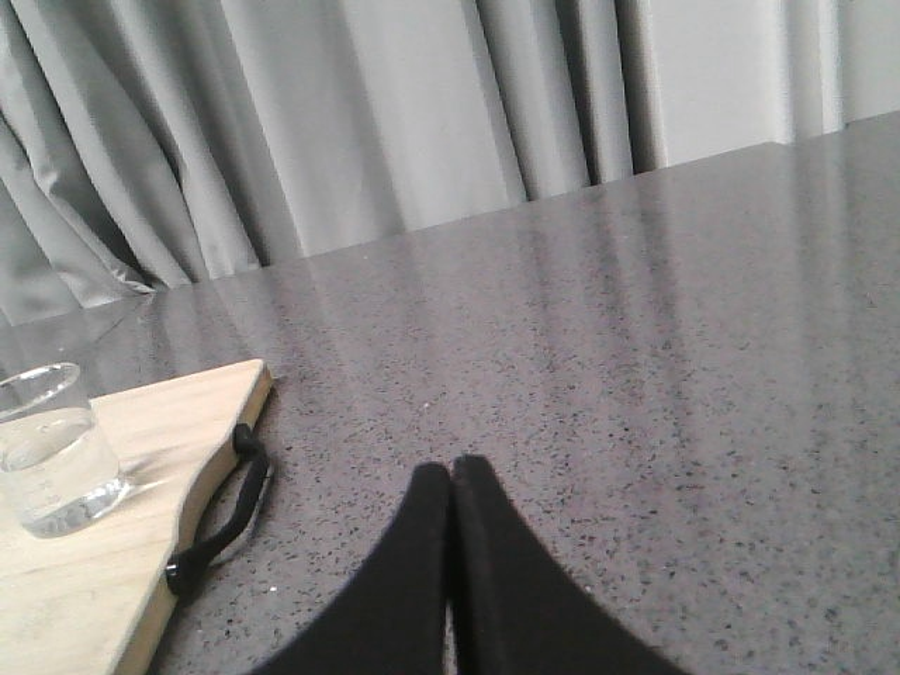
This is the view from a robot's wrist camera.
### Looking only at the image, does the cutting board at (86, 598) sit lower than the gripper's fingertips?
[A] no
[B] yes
B

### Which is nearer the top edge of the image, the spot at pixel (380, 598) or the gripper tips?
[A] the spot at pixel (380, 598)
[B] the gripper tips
B

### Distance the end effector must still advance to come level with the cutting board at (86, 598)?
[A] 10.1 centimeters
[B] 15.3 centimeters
A

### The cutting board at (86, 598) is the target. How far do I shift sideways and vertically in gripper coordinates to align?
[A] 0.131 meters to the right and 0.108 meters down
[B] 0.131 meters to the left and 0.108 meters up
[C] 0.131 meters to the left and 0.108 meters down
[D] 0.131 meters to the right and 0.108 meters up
C

